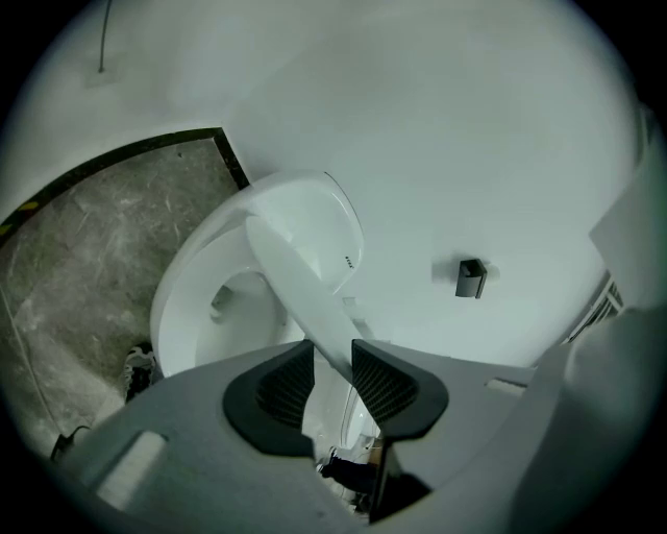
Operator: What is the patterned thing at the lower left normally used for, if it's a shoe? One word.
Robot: walking
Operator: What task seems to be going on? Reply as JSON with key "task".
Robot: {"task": "moving the toilet lid or seat"}
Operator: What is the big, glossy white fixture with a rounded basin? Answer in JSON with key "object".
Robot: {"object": "toilet"}
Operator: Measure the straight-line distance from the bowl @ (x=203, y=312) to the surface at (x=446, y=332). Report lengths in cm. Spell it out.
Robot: one hundred thirty-seven centimetres
